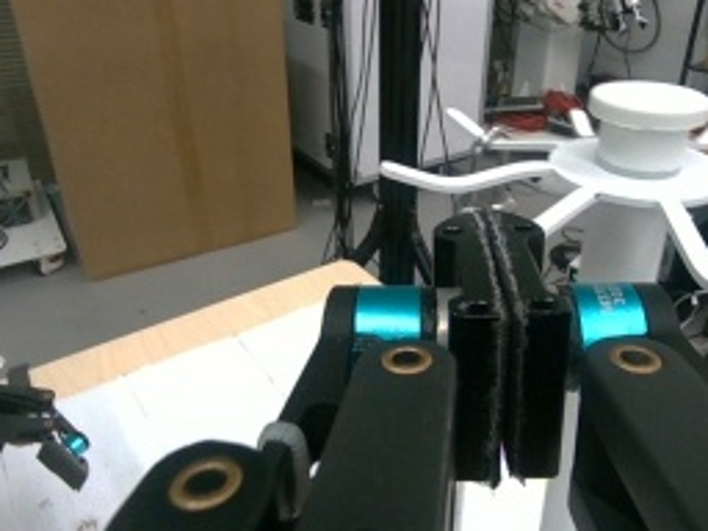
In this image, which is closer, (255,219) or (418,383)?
(418,383)

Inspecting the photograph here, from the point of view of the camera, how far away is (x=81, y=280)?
2.097 metres

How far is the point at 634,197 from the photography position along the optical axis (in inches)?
4.88

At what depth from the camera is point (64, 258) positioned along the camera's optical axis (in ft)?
7.262

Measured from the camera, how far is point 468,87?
262.6cm

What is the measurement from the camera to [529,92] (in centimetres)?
317.2

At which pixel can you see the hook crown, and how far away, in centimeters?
(643, 128), 11.8 centimeters

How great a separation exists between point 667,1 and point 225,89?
2.415 metres

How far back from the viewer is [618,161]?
0.127 meters

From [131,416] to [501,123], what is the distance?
2703 millimetres

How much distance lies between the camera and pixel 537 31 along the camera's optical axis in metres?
3.003

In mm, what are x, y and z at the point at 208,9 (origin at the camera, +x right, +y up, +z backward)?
(-442, 789, -1871)

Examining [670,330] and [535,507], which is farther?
[535,507]

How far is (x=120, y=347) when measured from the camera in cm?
77.1

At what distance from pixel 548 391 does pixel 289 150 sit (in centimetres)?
222.0

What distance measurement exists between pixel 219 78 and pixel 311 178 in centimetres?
82.6

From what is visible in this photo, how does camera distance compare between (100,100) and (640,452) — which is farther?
(100,100)

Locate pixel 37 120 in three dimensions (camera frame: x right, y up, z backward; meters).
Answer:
(-1.266, 0.589, -2.542)
